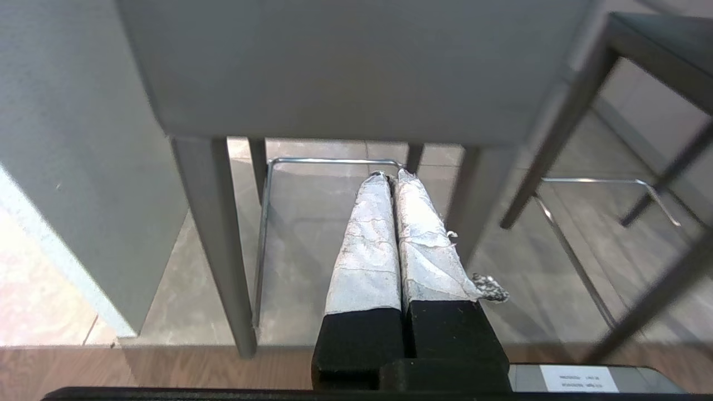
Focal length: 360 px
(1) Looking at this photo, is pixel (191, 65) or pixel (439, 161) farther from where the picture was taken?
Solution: pixel (439, 161)
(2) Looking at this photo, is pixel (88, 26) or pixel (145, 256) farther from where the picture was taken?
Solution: pixel (145, 256)
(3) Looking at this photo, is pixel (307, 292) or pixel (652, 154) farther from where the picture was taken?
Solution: pixel (652, 154)
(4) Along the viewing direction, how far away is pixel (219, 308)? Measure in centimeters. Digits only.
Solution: 80.7
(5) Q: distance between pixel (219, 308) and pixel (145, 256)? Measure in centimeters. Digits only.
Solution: 19.2
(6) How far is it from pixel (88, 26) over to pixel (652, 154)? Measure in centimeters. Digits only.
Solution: 162.2
